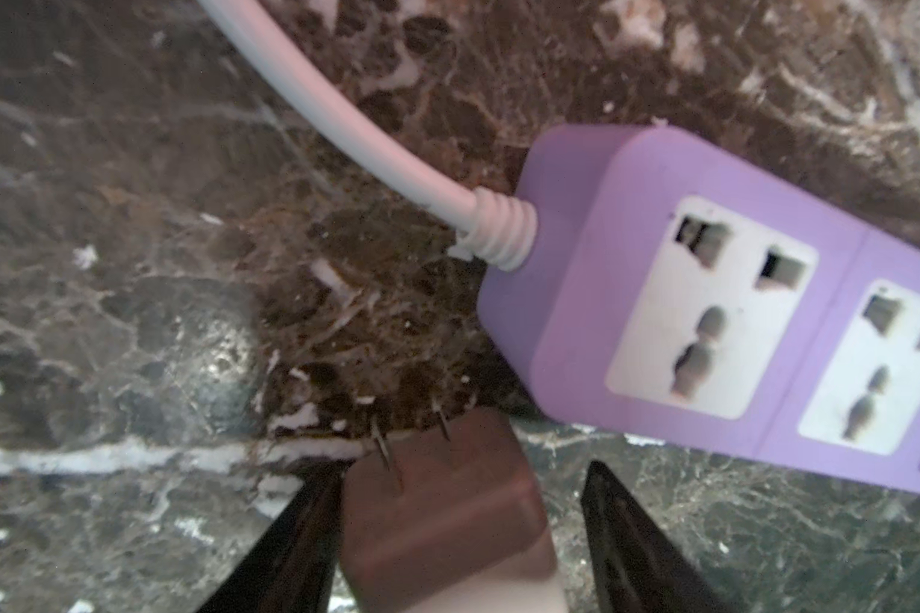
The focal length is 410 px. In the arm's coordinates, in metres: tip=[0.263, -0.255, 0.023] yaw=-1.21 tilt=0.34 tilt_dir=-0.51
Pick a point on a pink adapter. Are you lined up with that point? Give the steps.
Pink adapter: pixel (443, 529)
Spot straight below the gripper: (460, 483)
Error right in the picture: about -0.008 m
Error up in the picture: about 0.007 m (measured parallel to the ground, though from here the point appears below the landing spot)
Picture right, in the arm's axes = (cos(yaw), sin(yaw)) = (cos(-1.21), sin(-1.21)) = (0.353, -0.936)
Picture up, in the arm's axes = (-sin(yaw), cos(yaw)) = (0.936, 0.353)
Move = error right * picture right + error up * picture up = -0.008 * (0.353, -0.936) + 0.007 * (0.936, 0.353) = (0.004, 0.010) m
New position = tip + move = (0.263, -0.255) + (0.004, 0.010) = (0.267, -0.245) m
Length of the move = sqrt(0.004^2 + 0.010^2) = 0.011 m
Lined up (within 0.02 m)? 0.011 < 0.02, so yes
